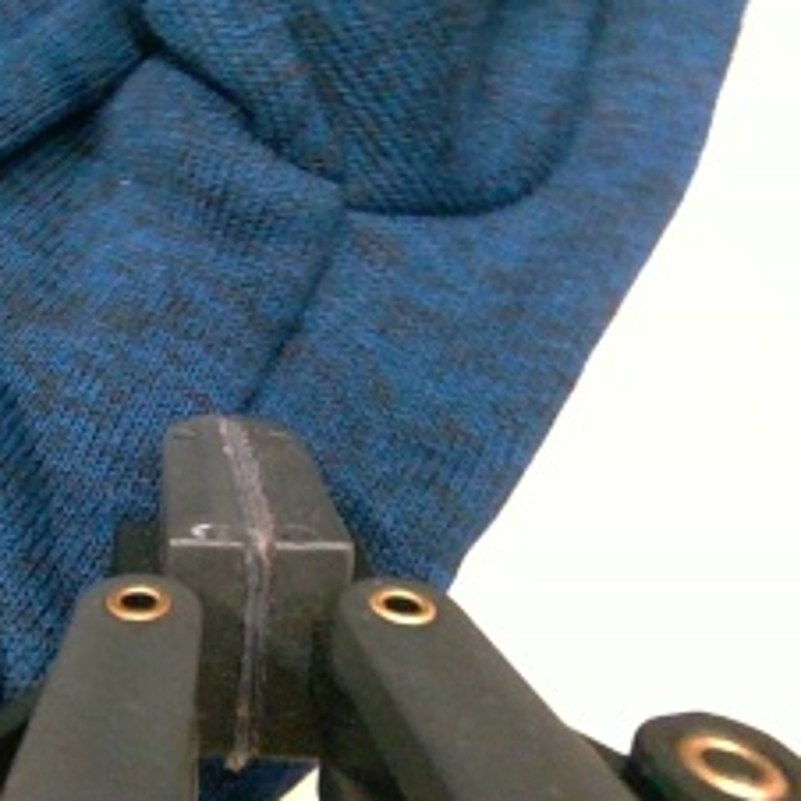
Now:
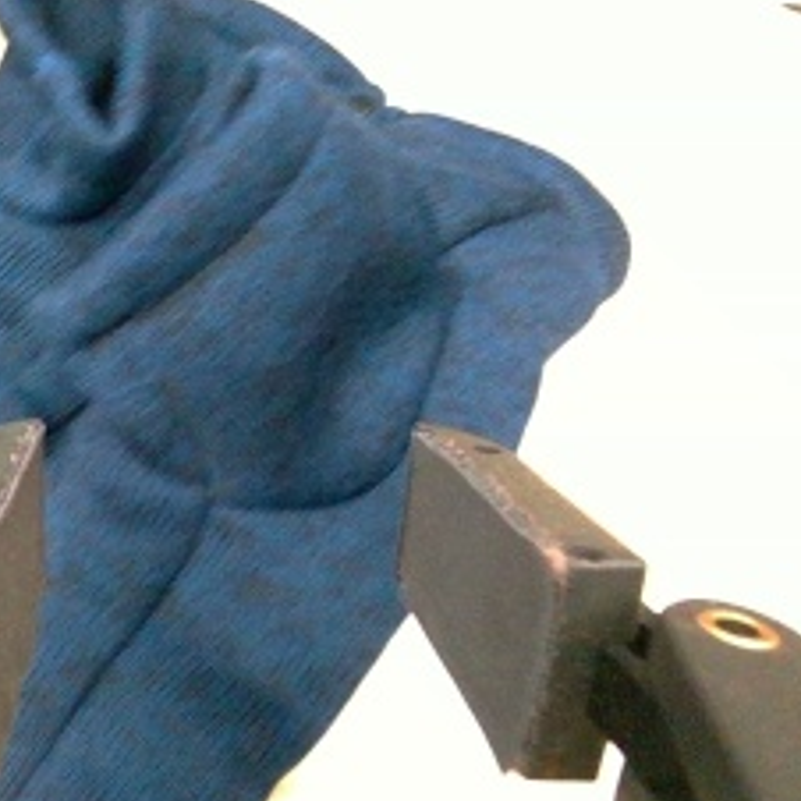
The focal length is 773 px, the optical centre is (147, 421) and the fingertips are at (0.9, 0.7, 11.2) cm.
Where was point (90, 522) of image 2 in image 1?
[194, 242]
